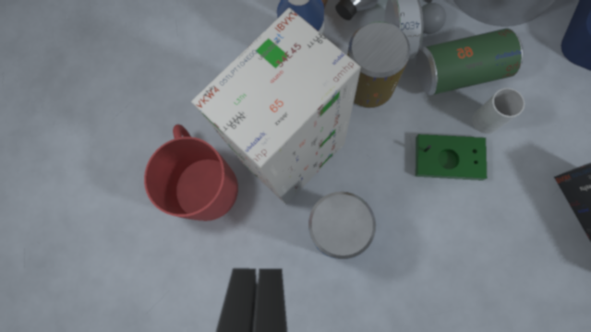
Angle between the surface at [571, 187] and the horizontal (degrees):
90°
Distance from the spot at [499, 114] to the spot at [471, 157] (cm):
7 cm
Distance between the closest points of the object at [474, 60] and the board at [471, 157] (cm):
5 cm
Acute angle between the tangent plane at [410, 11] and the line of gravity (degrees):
86°
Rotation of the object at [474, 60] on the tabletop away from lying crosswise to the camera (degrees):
12°
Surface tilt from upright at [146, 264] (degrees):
90°
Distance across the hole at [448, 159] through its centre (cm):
3 cm
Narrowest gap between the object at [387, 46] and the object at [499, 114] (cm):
12 cm
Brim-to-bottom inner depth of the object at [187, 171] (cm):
10 cm
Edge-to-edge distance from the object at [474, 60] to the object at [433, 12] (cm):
3 cm
